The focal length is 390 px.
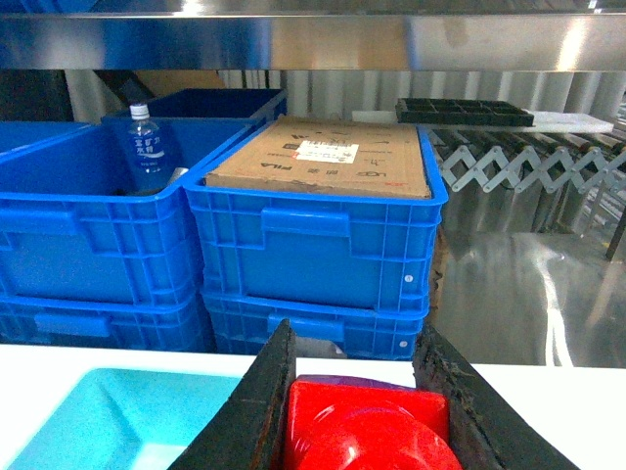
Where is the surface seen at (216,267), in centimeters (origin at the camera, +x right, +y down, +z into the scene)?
(-13.8, 3.2, 52.7)

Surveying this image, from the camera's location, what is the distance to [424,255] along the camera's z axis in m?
0.48

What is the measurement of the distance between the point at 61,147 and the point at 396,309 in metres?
0.64

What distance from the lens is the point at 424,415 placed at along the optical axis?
8.2 centimetres

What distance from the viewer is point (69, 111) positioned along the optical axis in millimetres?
1154

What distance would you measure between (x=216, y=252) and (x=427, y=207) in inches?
10.72

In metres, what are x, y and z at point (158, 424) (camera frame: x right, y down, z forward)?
(-0.159, 0.179, 0.386)

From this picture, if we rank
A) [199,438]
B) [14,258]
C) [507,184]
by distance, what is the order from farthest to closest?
[507,184]
[14,258]
[199,438]

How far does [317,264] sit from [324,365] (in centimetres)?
12.8

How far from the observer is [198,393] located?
364mm

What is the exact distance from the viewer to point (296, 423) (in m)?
0.08

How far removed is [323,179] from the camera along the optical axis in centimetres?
53.2

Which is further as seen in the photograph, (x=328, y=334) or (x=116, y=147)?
(x=116, y=147)

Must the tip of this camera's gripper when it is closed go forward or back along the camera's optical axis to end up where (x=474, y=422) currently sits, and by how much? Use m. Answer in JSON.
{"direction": "back", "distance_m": 0.034}

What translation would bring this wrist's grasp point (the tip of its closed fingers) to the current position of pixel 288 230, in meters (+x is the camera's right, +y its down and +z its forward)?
(-0.046, -0.039, 0.363)

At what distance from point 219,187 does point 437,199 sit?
25.8 centimetres

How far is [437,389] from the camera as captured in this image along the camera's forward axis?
8.0cm

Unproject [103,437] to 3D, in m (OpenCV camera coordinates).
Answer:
(-0.206, 0.184, 0.372)

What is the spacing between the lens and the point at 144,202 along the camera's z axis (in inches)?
17.40

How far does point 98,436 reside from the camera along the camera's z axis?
36.5cm

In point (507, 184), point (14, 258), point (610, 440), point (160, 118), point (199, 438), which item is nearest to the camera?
point (199, 438)

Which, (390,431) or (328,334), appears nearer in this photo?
(390,431)

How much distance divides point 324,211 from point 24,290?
16.94 inches

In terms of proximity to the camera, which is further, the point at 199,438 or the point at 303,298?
the point at 303,298

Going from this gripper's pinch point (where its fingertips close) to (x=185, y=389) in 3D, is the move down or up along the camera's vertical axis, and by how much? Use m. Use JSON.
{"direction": "down", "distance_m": 0.112}

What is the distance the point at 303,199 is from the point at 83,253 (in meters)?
0.29

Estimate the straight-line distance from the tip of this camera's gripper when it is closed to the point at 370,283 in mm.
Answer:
406
